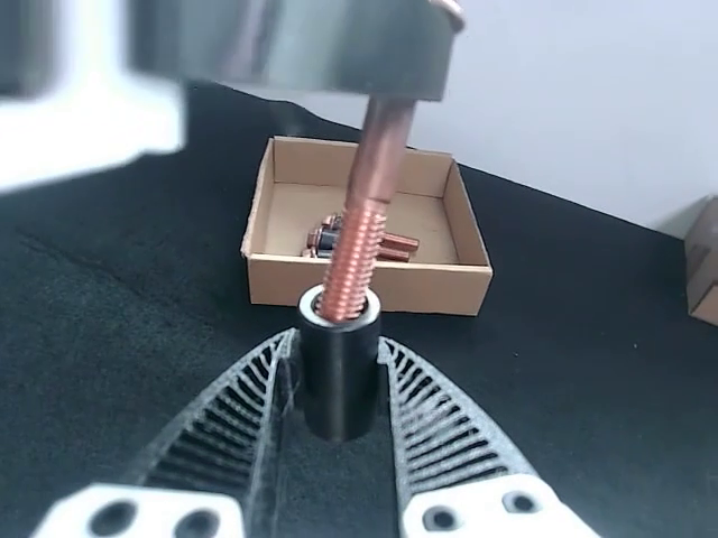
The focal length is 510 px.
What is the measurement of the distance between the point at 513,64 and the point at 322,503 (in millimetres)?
374

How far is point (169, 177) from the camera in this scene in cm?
43.6

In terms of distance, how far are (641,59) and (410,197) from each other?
0.207m

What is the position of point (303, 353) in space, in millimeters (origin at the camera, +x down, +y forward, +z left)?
(21, 117, 11)

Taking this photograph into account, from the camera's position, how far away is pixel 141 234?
1.228ft

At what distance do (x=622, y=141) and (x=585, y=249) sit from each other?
0.097 metres

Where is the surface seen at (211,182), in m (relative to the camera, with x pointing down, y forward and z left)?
(-0.068, 0.439, 0.122)

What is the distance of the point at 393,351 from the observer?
122 millimetres

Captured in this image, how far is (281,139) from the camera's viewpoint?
0.427 meters

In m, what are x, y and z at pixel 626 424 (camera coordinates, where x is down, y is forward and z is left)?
(0.096, 0.300, -0.160)

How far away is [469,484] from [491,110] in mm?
432

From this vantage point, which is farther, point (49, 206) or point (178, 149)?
point (178, 149)

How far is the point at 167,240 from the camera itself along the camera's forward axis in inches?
14.68

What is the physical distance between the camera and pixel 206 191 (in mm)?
427

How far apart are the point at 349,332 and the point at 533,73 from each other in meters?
0.401

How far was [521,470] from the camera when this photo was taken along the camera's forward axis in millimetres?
84

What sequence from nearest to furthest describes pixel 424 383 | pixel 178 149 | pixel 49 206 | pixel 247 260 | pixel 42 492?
pixel 424 383
pixel 42 492
pixel 247 260
pixel 49 206
pixel 178 149

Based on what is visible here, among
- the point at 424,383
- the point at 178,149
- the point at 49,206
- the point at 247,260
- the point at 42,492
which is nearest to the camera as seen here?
the point at 424,383

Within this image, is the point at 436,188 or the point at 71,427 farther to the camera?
the point at 436,188

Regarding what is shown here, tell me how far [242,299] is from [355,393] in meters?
0.230

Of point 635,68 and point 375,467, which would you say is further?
point 635,68

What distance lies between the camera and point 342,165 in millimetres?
437

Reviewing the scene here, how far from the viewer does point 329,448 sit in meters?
0.268
